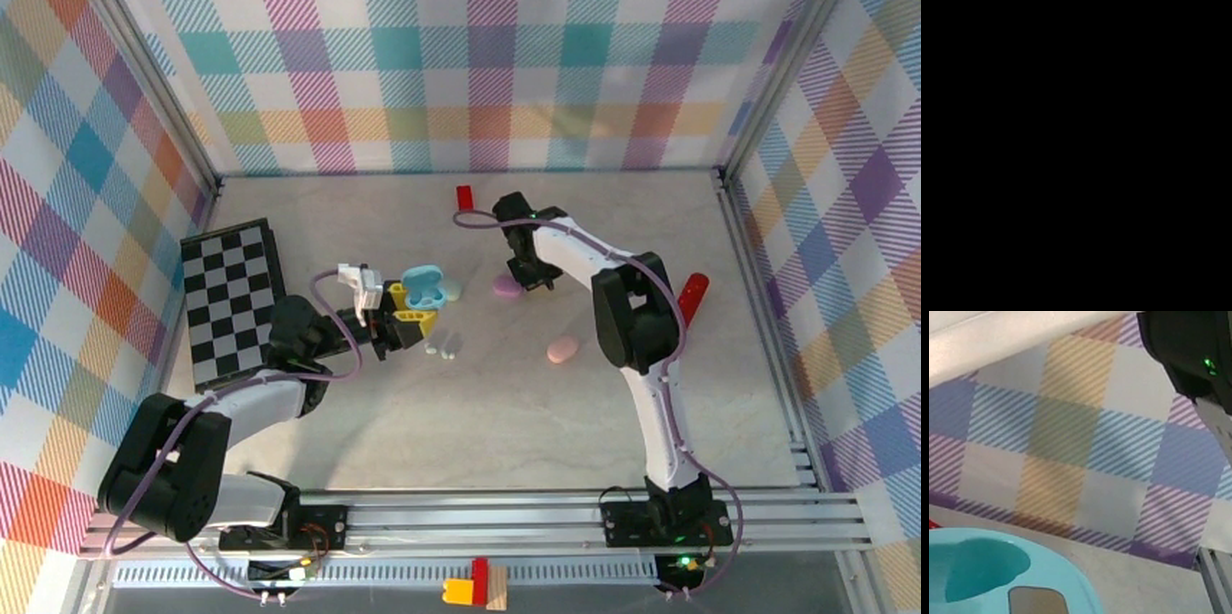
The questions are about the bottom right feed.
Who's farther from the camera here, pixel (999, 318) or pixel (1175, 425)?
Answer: pixel (1175, 425)
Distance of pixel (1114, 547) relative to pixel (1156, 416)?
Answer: approximately 20.0 centimeters
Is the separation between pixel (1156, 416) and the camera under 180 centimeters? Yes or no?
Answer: yes
